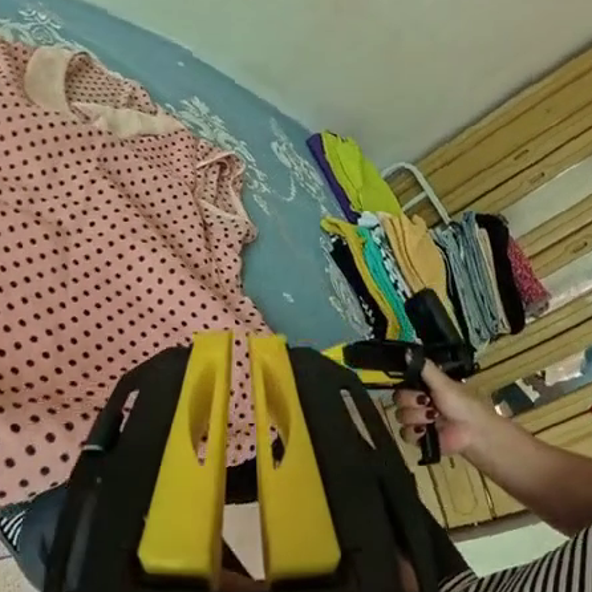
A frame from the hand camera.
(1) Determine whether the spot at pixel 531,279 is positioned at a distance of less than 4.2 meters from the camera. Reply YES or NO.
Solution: YES
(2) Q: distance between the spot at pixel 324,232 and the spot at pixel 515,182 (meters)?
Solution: 1.60
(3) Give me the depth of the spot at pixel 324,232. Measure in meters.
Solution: 1.31
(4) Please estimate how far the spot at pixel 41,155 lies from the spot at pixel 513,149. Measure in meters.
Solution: 2.51
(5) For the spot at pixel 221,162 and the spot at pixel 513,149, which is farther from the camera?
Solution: spot at pixel 513,149
